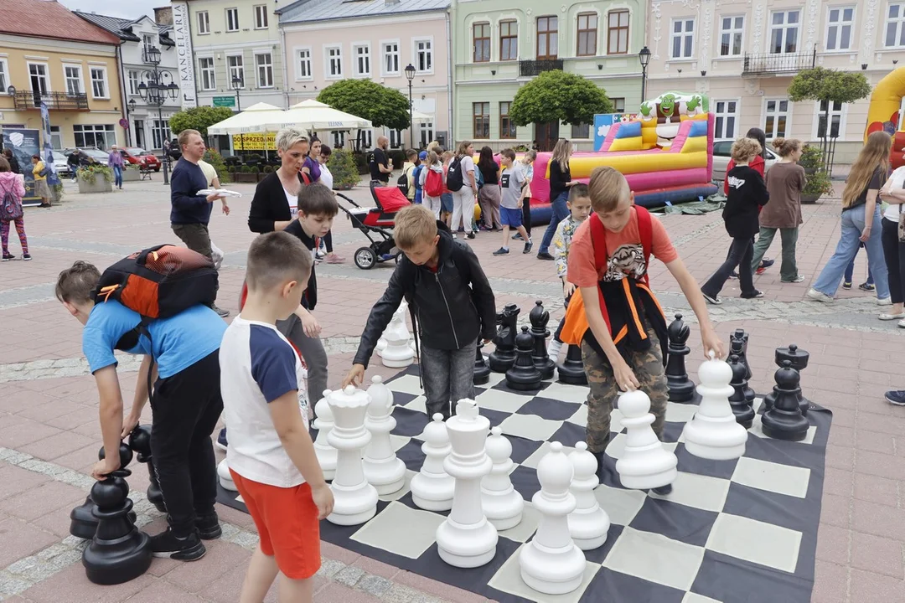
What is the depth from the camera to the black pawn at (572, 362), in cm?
458.2
